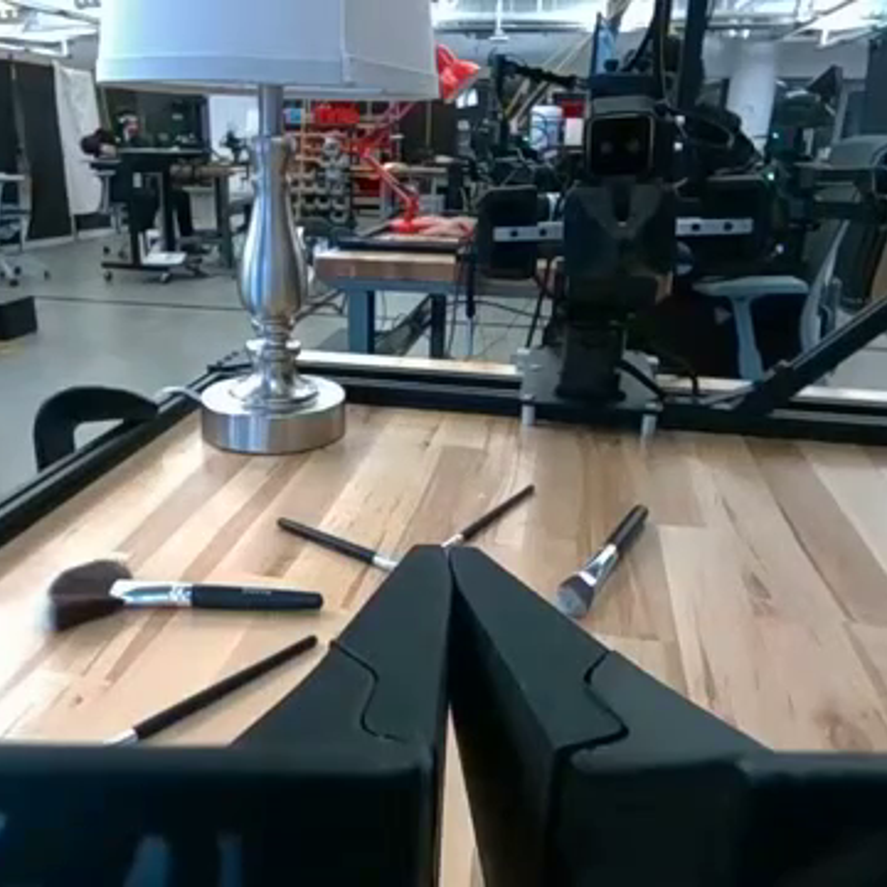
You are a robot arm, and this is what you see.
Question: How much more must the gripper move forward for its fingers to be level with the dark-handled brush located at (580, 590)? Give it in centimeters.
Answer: 26.5cm

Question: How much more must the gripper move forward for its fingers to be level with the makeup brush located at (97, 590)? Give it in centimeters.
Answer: 26.3cm

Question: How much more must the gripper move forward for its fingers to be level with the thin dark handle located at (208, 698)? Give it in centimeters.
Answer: 18.5cm

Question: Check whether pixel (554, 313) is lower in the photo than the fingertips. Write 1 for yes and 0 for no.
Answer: 0

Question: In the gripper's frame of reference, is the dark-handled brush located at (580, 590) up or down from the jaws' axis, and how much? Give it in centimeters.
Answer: 15.2cm down

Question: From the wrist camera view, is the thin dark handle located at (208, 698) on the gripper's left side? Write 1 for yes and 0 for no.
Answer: 1

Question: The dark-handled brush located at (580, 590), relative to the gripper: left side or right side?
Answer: right

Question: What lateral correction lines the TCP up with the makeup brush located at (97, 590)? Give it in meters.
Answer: 0.159m to the left

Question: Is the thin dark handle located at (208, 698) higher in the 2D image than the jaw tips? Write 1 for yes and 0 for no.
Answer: 0

